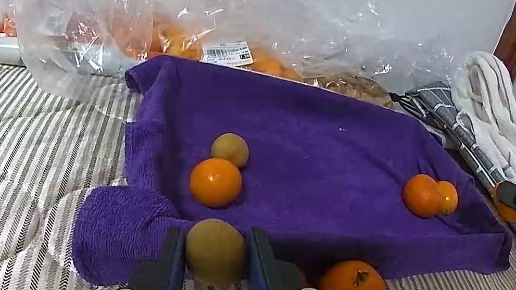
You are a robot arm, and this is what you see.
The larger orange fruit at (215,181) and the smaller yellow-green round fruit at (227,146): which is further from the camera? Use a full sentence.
Checking the larger orange fruit at (215,181) against the smaller yellow-green round fruit at (227,146), the farther from the camera turns out to be the smaller yellow-green round fruit.
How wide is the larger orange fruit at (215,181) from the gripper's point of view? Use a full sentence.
A grasp on the larger orange fruit at (215,181) requires a jaw opening of about 31 millimeters.
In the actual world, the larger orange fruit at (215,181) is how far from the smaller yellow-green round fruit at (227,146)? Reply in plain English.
Straight-line distance, the larger orange fruit at (215,181) to the smaller yellow-green round fruit at (227,146): 43 millimeters.
